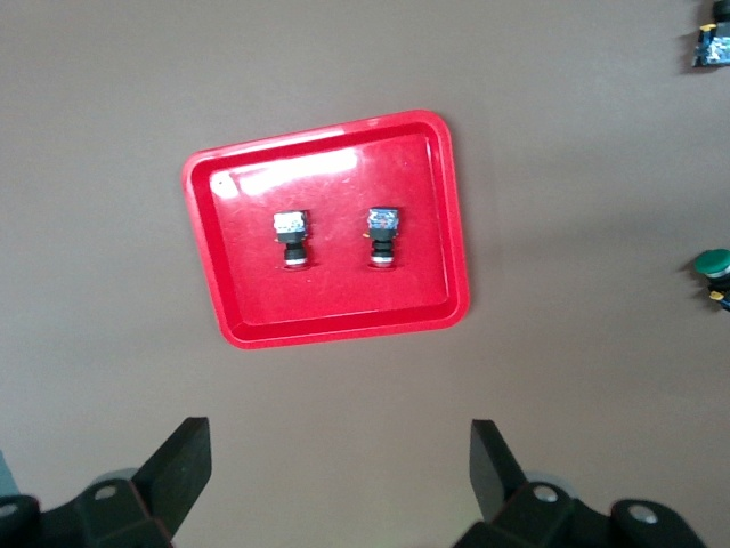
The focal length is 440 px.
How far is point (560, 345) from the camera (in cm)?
58.1
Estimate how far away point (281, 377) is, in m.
0.64
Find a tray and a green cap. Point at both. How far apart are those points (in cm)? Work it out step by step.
Tray: pixel (335, 171), depth ≈ 55.4 cm
Green cap: pixel (713, 263), depth ≈ 50.7 cm
Offset in the image plane ≈ 45.5 cm
Depth offset = 55.4 − 50.7 = 4.7 cm
Total distance = √(offset in the image plane² + depth offset²) = √(45.5² + 4.7²) = 45.7 cm
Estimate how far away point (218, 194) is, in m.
0.58
